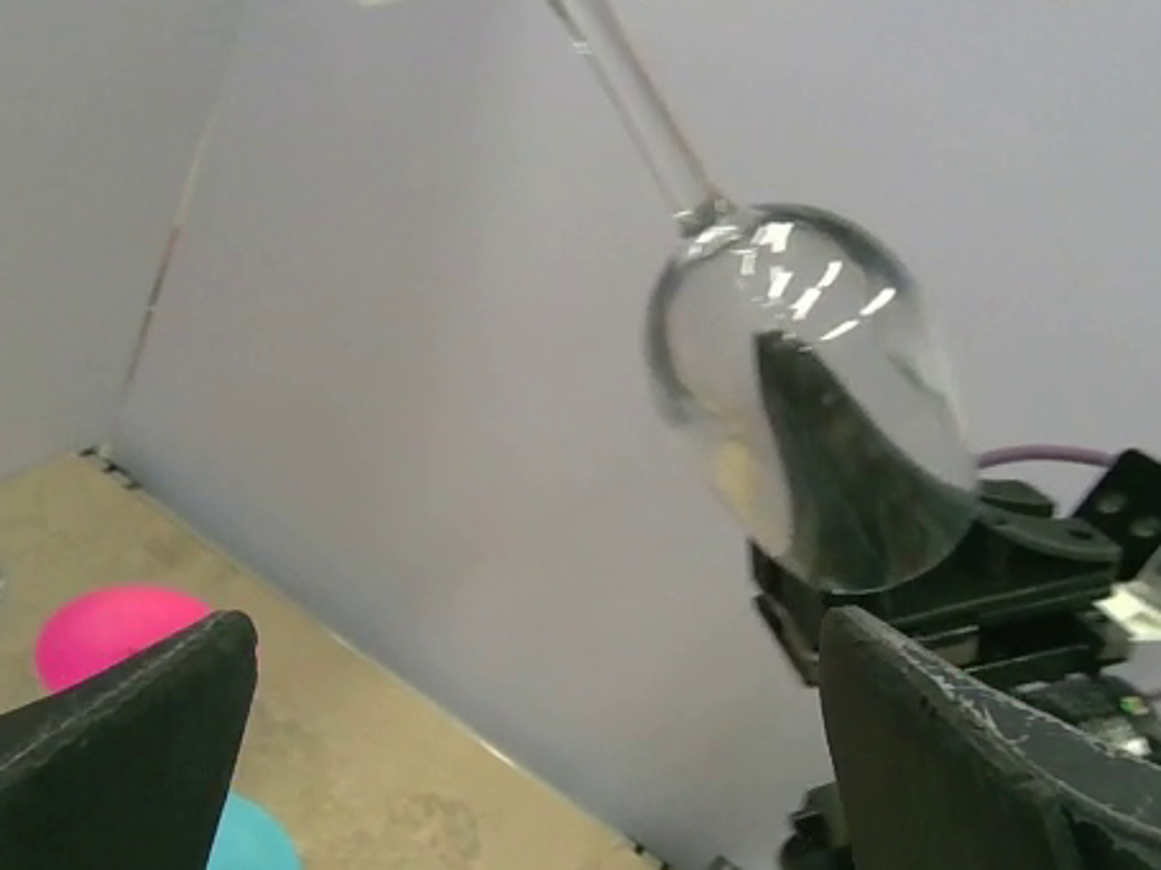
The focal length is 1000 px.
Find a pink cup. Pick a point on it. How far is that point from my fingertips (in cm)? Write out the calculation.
Where the fingertips would meet: at (534, 630), depth ≈ 14.8 cm
Pink cup: at (98, 631), depth ≈ 40.9 cm
Ahead = object depth − fingertip depth = 40.9 − 14.8 = 26.1 cm
Right of the fingertips ≈ -19.6 cm
Down from the fingertips ≈ 4.5 cm
Straight-line distance = √(ahead² + right² + down²) = √(26.1² + (-19.6)² + 4.5²) = 32.9 cm
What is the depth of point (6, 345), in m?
0.80
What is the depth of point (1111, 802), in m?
0.08
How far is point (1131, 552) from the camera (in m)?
0.32
